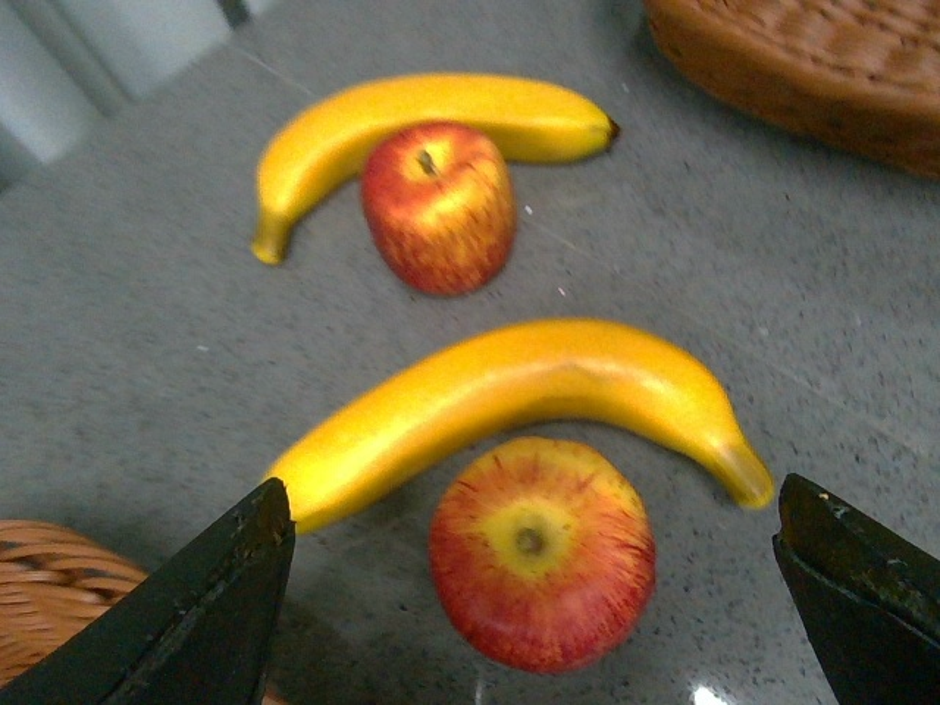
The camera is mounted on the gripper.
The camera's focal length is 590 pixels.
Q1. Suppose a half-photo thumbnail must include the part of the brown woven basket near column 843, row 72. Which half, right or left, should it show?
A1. right

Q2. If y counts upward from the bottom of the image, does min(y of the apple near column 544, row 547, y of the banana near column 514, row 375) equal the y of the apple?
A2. yes

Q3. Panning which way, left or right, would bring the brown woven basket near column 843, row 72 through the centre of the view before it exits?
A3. right

